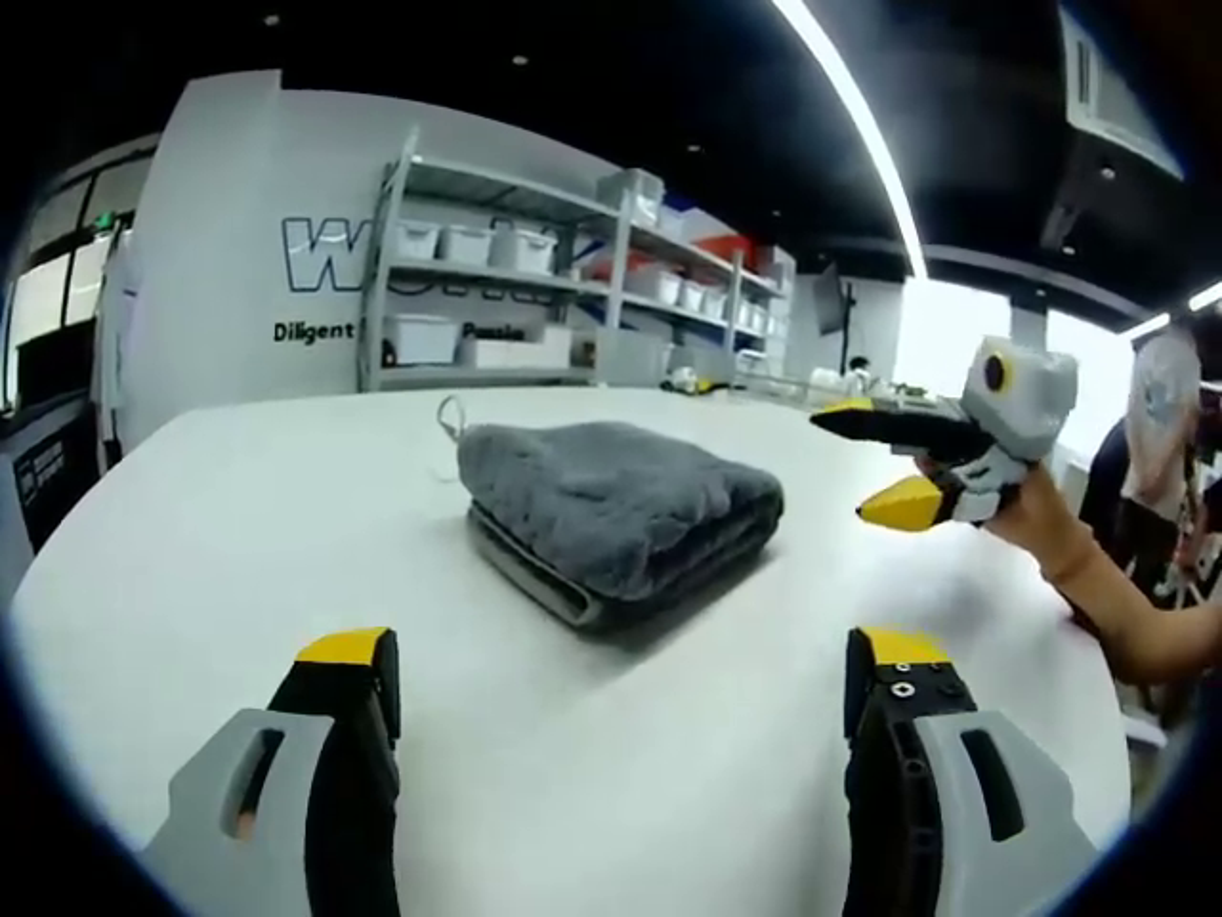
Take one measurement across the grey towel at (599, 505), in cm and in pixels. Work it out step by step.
True span ≈ 18.8 cm
Endpoints: (459, 462), (743, 551)
Apparent span = √((743 - 459)² + (551 - 462)²) = 298 px
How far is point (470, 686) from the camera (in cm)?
13.7
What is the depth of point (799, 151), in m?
2.71
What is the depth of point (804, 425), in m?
1.01
